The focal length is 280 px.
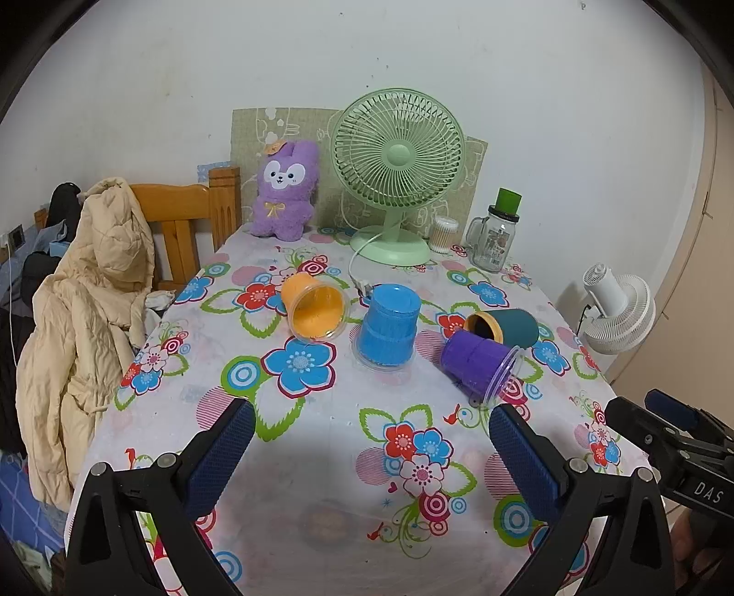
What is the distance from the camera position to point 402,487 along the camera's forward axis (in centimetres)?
21.3

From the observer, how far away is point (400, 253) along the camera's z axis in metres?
0.541

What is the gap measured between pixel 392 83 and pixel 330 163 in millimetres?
238

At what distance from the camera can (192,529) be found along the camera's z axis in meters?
0.042

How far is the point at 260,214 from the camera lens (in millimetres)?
528

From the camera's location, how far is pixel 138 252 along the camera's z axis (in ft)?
1.695

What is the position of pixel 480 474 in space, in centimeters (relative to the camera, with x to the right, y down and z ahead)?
(10.7, 14.9, 22.7)

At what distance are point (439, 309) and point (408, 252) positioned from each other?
0.543 feet

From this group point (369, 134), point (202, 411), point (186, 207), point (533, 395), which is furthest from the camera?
point (186, 207)

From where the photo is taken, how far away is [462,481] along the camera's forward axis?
0.726ft

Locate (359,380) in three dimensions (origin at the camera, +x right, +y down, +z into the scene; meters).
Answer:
(-0.011, 0.067, 0.305)

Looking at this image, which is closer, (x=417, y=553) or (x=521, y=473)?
(x=521, y=473)

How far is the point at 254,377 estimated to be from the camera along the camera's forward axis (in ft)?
0.933

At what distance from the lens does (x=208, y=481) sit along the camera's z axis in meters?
0.067

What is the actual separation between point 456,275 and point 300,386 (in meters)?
0.394

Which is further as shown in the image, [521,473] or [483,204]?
[483,204]

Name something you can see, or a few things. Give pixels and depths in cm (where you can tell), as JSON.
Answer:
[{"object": "glass jar", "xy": [496, 241]}, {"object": "blue cup", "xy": [388, 328], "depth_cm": 29.2}, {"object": "purple plush toy", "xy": [286, 193], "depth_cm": 50.8}, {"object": "worktop", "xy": [321, 436], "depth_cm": 24.4}, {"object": "green fan", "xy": [397, 174], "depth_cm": 39.9}, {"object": "orange cup", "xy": [314, 306], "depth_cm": 37.5}]

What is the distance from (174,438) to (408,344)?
266 millimetres
